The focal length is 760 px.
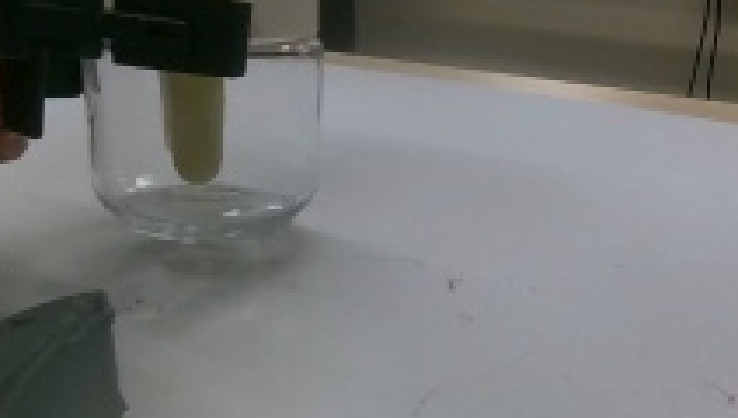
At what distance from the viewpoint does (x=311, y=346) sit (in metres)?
0.25

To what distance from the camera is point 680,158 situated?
37.2cm

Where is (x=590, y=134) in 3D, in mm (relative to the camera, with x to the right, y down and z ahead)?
(120, -40, 410)

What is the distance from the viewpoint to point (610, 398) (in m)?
0.21

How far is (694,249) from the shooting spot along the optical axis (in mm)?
290

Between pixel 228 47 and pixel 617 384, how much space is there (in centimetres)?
15.5

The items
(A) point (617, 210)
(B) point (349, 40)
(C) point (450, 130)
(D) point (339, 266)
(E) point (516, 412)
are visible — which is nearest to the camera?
(E) point (516, 412)

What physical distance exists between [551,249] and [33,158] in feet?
0.99

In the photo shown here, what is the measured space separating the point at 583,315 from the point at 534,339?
0.074 ft

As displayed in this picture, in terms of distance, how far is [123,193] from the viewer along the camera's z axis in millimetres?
278

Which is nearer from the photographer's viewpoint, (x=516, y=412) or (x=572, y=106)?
(x=516, y=412)

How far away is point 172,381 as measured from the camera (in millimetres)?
238

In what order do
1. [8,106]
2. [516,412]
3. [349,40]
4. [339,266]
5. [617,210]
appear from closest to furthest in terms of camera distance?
[516,412], [8,106], [339,266], [617,210], [349,40]

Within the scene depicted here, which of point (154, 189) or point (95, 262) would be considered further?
point (95, 262)

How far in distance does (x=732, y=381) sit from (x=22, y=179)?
13.96 inches

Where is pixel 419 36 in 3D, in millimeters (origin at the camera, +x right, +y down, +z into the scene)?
(117, -387, 1750)

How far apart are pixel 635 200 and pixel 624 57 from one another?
50.20 inches

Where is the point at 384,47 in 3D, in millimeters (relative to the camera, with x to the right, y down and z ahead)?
(39, -376, 1810)

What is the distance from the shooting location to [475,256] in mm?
297

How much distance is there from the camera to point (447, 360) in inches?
9.32

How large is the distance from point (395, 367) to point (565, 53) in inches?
57.04

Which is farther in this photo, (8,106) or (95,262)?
(95,262)

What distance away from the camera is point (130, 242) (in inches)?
12.98
